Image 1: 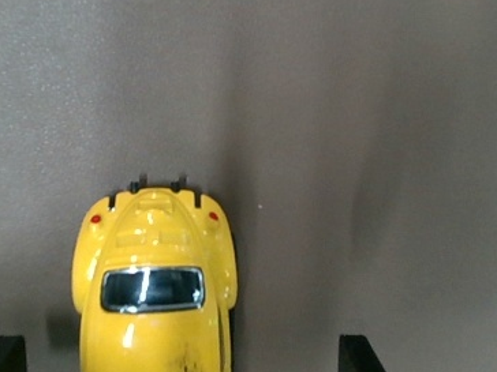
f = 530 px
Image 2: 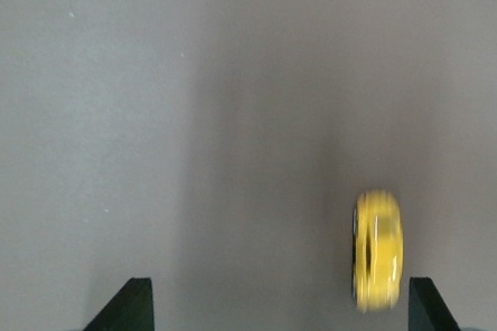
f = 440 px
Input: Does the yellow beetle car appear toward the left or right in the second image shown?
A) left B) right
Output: B) right
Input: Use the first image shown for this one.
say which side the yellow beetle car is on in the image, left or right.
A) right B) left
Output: B) left
